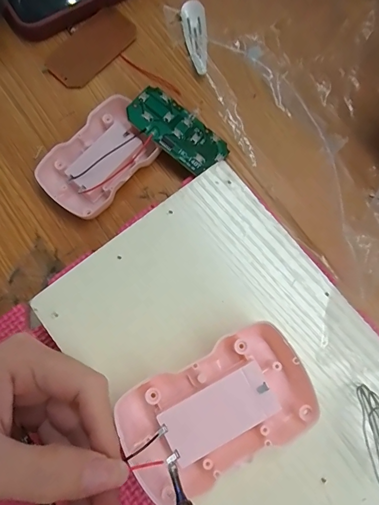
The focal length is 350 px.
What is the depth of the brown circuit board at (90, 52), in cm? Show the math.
Endpoints: (56, 78), (125, 16)
Actual size ≈ 7.4 cm
Size in pixels = sqrt((125 - 56)^2 + (78 - 16)^2) = 93 px
Depth = focal length * actual size / size in pixels = 350 * 7.4 / 93 = 27.8 cm
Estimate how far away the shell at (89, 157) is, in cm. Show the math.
Endpoints: (40, 187), (131, 101)
Actual size ≈ 8.9 cm
Size in pixels = sqrt((131 - 40)^2 + (187 - 101)^2) = 125 px
Depth = focal length * actual size / size in pixels = 350 * 8.9 / 125 = 24.9 cm
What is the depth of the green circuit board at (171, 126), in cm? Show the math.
Endpoints: (134, 98), (216, 162)
Actual size ≈ 7.4 cm
Size in pixels = sqrt((216 - 134)^2 + (162 - 98)^2) = 104 px
Depth = focal length * actual size / size in pixels = 350 * 7.4 / 104 = 24.9 cm
